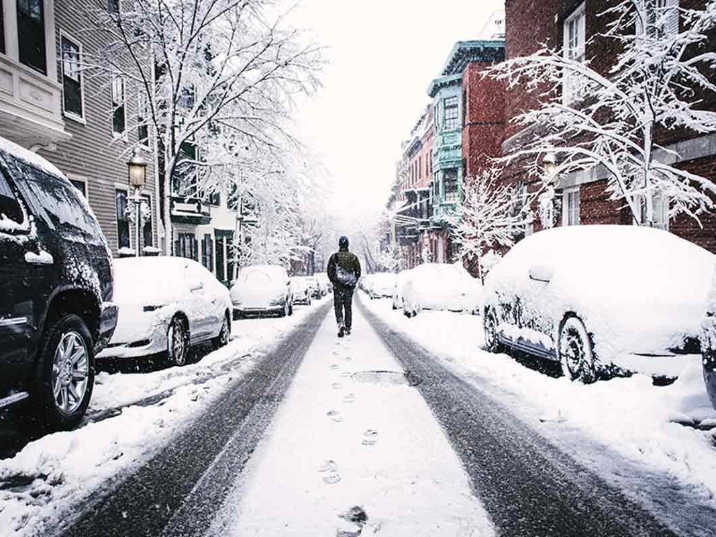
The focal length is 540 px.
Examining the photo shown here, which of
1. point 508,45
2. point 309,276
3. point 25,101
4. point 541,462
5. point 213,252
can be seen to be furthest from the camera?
point 309,276

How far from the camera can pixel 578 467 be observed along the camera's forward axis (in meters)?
3.45

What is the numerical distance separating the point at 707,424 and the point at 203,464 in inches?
146

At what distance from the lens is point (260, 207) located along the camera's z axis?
59.1 ft

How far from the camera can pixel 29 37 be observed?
1083 centimetres

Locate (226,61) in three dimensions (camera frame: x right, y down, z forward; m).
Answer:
(-3.41, -5.36, 13.85)

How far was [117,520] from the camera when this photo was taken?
2711 millimetres

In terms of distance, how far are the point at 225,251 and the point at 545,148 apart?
24315 millimetres

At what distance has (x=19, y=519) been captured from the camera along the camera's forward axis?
266 centimetres

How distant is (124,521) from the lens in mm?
2702

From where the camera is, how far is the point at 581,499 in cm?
297

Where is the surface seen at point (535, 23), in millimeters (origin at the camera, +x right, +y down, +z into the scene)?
(5644, -7794, 17177)

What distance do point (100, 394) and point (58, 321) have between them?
156 cm

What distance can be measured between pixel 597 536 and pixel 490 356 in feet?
17.1

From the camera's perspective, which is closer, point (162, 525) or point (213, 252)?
point (162, 525)

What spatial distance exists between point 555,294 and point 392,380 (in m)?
2.05

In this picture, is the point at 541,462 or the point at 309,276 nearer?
the point at 541,462

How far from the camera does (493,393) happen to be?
217 inches

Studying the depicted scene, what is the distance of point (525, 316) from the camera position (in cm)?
682

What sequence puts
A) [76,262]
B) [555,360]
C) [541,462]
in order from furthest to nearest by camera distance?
[555,360]
[76,262]
[541,462]

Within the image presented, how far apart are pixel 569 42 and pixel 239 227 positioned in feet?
75.1

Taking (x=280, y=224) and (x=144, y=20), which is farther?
(x=280, y=224)

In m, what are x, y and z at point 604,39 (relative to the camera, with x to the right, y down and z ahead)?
(6.01, -5.58, 13.18)
